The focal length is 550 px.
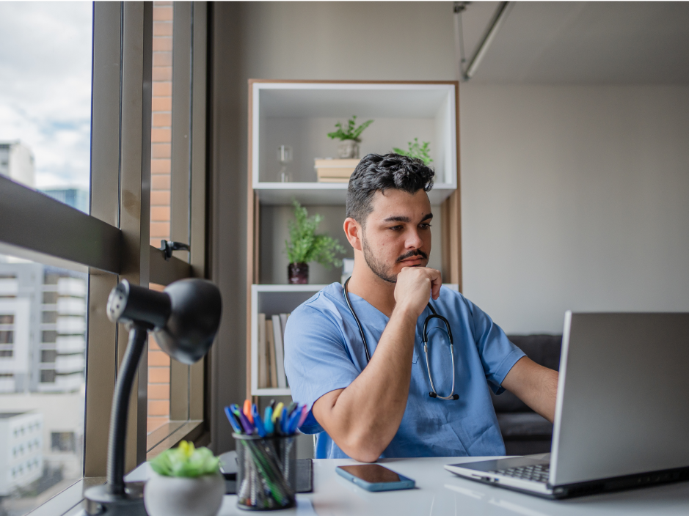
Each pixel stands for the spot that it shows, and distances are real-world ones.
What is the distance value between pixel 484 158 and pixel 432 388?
2320 mm

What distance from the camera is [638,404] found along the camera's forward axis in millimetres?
821

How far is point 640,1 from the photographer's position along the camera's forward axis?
2.65 metres

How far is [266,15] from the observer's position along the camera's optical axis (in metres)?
2.99

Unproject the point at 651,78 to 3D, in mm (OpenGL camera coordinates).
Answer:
(1903, 1117, -3369)

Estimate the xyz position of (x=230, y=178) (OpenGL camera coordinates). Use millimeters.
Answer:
(-600, 418, -2914)

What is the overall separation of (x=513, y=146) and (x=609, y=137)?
610 mm

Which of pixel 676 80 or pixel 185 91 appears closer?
pixel 185 91

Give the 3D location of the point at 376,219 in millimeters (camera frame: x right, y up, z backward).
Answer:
(89, 108, -1542)

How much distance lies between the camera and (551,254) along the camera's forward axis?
3351mm

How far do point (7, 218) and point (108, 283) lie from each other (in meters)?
0.52

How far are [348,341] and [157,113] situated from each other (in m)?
1.41

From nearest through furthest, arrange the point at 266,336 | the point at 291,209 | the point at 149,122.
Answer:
1. the point at 149,122
2. the point at 266,336
3. the point at 291,209

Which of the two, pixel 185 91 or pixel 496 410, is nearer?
pixel 185 91

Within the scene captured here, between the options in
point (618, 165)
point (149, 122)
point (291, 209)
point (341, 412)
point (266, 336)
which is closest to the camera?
point (341, 412)

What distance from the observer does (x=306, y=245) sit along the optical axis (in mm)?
2607

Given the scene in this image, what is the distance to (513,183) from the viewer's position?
11.1 feet

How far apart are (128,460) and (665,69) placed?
11.6 ft

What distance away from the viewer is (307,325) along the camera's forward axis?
1385 millimetres

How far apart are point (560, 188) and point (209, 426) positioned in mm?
2452

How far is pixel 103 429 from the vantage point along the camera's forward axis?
143 cm

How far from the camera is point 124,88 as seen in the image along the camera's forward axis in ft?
5.19

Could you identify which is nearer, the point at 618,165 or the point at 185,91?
the point at 185,91
